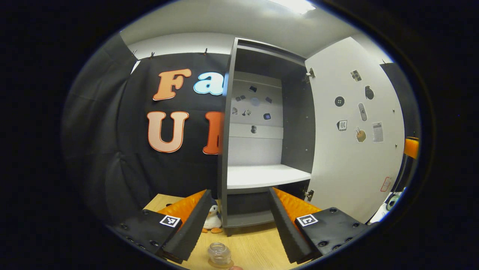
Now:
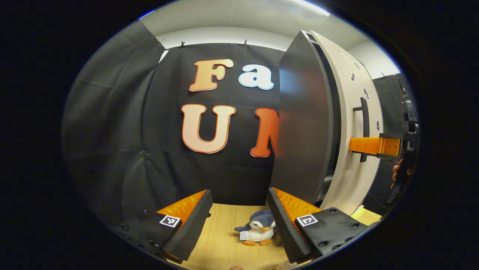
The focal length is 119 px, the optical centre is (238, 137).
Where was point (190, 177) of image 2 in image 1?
[157, 174]
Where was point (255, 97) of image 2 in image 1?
[206, 102]
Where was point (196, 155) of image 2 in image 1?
[160, 155]
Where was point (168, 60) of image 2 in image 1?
[139, 70]
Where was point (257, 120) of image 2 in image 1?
[207, 122]
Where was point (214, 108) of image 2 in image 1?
[172, 114]
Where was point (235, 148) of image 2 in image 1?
[190, 147]
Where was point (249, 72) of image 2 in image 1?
[204, 80]
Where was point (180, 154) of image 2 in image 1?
[148, 154]
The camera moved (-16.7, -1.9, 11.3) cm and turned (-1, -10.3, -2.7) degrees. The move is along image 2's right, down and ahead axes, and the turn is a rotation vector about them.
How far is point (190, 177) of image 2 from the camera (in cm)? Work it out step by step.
Same point in image 1: (157, 174)
Lens distortion: too large to triangulate
Estimated depth ≈ 66.7 cm
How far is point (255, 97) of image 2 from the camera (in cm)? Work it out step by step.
Same point in image 1: (206, 102)
Lens distortion: too large to triangulate
Estimated depth ≈ 67.0 cm
